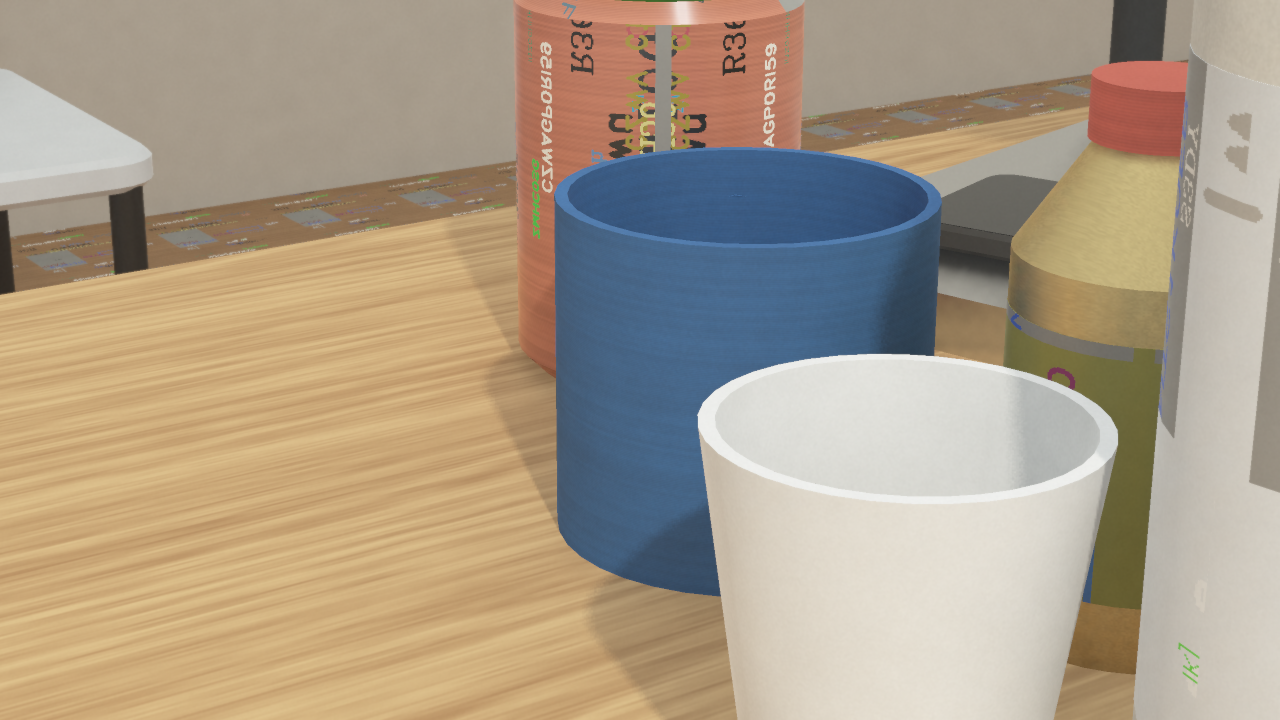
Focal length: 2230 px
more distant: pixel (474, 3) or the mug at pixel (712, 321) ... Pixel (474, 3).
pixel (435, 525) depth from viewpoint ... 53.9 centimeters.
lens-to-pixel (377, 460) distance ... 57.8 centimeters.
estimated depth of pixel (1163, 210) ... 44.3 centimeters.
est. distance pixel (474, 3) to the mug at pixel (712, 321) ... 312.0 centimeters.
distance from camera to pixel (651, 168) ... 55.1 centimeters.
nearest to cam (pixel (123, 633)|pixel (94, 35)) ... Pixel (123, 633).
